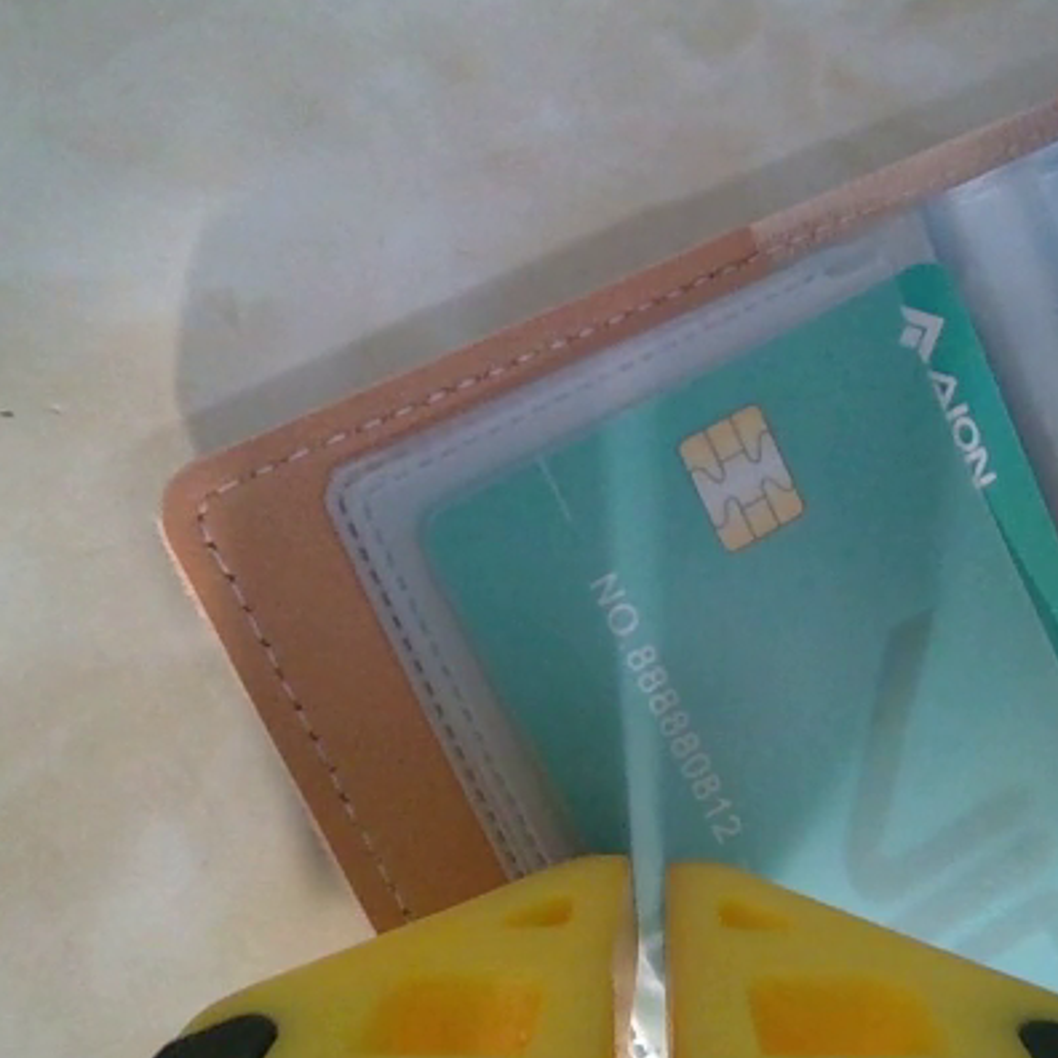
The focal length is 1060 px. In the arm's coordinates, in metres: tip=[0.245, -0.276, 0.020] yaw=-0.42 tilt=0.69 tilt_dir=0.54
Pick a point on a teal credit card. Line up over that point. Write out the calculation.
Teal credit card: pixel (770, 653)
Spot straight below the gripper: (609, 892)
Gap right in the image ≈ 0.010 m
Gap up in the image ≈ 0.023 m
Image right, in the arm's axes = (cos(yaw), sin(yaw)) = (cos(-0.42), sin(-0.42)) = (0.913, -0.408)
Image up, in the arm's axes = (-sin(yaw), cos(yaw)) = (0.408, 0.913)
Move = gap right × image right + gap up × image up = 0.010 × (0.913, -0.408) + 0.023 × (0.408, 0.913) = (0.019, 0.017) m
Goal = tip + move = (0.245, -0.276) + (0.019, 0.017) = (0.264, -0.259) m
Length of the move = √(0.019² + 0.017²) = 0.025 m
Lined up before the move (within 0.02 m)? 0.025 ≥ 0.02, so no
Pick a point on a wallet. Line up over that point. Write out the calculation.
Wallet: pixel (538, 535)
Spot straight below the gripper: (609, 892)
Gap right in the image ≈ -0.012 m
Gap up in the image ≈ 0.033 m
Image right, in the arm's axes = (cos(yaw), sin(yaw)) = (cos(-0.42), sin(-0.42)) = (0.913, -0.408)
Image up, in the arm's axes = (-sin(yaw), cos(yaw)) = (0.408, 0.913)
Move = gap right × image right + gap up × image up = -0.012 × (0.913, -0.408) + 0.033 × (0.408, 0.913) = (0.003, 0.035) m
Goal = tip + move = (0.245, -0.276) + (0.003, 0.035) = (0.248, -0.241) m
Length of the move = √(0.003² + 0.035²) = 0.035 m
Lined up before the move (within 0.02 m)? 0.035 ≥ 0.02, so no
